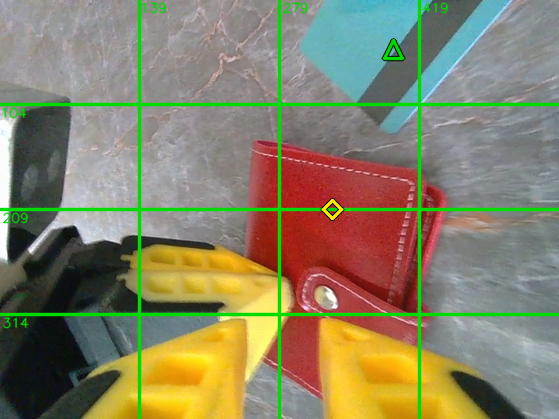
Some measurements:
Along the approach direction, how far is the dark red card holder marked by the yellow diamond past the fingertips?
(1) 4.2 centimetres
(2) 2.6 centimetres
1

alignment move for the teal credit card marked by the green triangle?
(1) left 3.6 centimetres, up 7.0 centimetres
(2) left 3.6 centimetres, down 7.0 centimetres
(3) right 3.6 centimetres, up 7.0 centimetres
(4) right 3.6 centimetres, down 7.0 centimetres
3

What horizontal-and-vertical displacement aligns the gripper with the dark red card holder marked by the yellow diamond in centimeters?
right 1.7 centimetres, up 1.7 centimetres

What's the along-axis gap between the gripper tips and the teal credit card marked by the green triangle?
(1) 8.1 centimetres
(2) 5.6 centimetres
2

